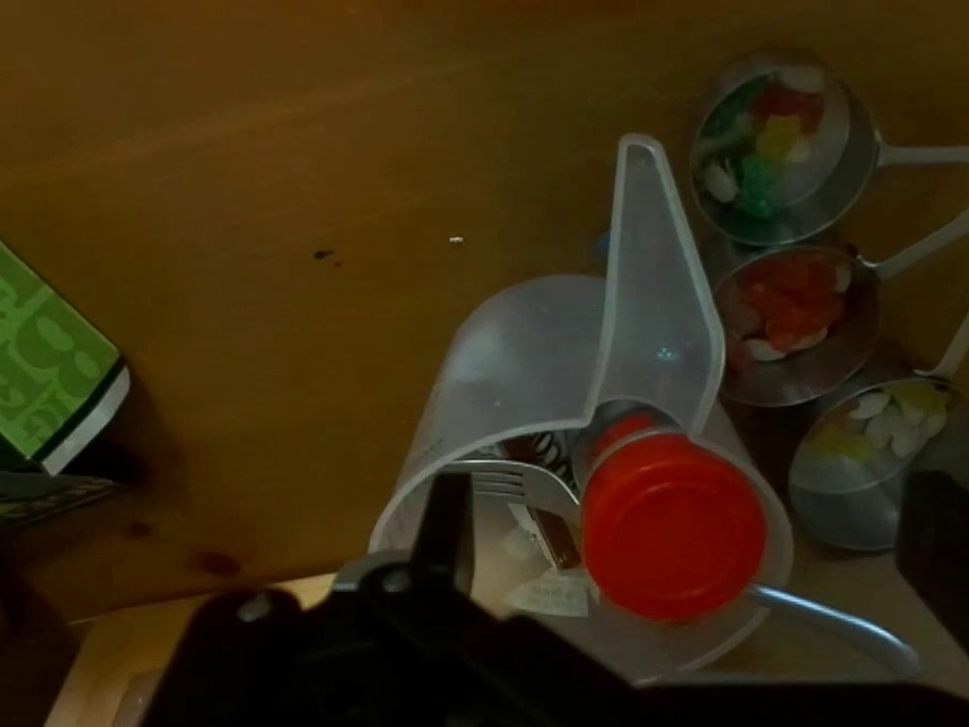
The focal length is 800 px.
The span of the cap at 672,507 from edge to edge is 5.6 cm.
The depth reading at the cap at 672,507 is 22.2 cm.
